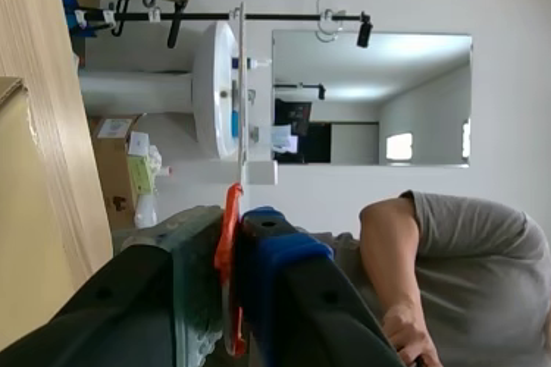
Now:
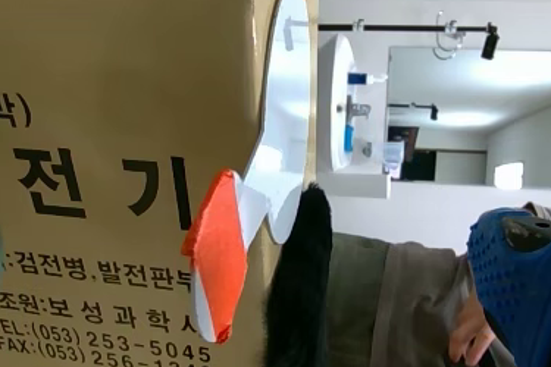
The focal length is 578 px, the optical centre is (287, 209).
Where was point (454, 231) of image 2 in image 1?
[341, 213]
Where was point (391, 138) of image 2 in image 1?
[282, 118]
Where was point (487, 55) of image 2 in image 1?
[361, 43]
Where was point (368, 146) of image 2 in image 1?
[255, 130]
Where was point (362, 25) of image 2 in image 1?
[240, 14]
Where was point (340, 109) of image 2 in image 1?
[224, 95]
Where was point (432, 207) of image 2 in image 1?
[321, 188]
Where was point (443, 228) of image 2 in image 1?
[332, 208]
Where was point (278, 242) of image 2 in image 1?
out of view
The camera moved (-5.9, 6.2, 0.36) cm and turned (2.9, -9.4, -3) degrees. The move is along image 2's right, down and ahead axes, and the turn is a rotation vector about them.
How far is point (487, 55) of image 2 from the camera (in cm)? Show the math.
In image 1: (361, 43)
Lens distortion: small
Corrected for the turn = (361, 43) rotated by (-2.9, 9.4, 3) degrees = (467, 76)
Parallax in y = 76 − 55 = 21 px
Pixels from centre = 76 − 209 = -133 px
Depth = (focal length × move down − pixels from centre × move ahead) ÷ parallax = (578 × 6.2 − (-133) × 0.36) ÷ 21 = (3583.6 − (-47.88)) ÷ 21 = 3631.48 ÷ 21 = 172.9 cm
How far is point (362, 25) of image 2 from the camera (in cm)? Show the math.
In image 1: (240, 14)
Lens distortion: small
Corrected for the turn = (240, 14) rotated by (-2.9, 9.4, 3) degrees = (344, 46)
Parallax in y = 46 − 25 = 21 px
Pixels from centre = 46 − 209 = -163 px
Depth = (focal length × move down − pixels from centre × move ahead) ÷ parallax = (578 × 6.2 − (-163) × 0.36) ÷ 21 = (3583.6 − (-58.68)) ÷ 21 = 3642.28 ÷ 21 = 173.4 cm
